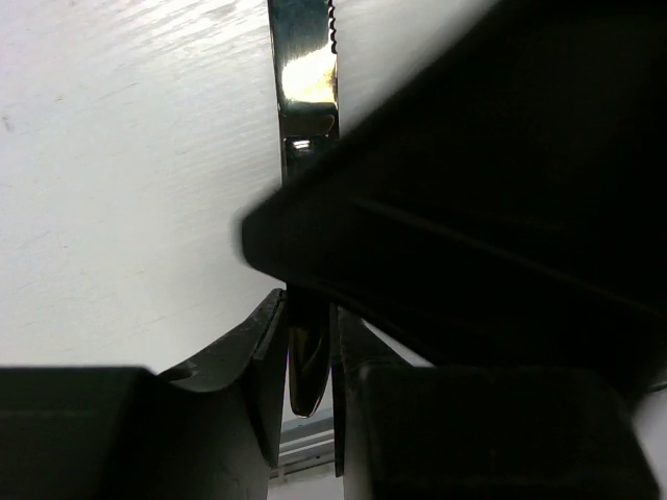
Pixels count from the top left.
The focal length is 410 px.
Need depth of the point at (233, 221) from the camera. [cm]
19.4 cm
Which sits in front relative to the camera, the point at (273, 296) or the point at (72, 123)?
The point at (273, 296)
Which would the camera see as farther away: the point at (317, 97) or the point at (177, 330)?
The point at (177, 330)
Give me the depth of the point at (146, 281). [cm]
20.5 cm
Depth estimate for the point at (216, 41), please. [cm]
16.2 cm
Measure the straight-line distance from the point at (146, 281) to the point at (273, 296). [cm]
10.2 cm
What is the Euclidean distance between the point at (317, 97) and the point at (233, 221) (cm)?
9.6 cm
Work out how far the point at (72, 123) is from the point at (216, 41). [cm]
7.1 cm
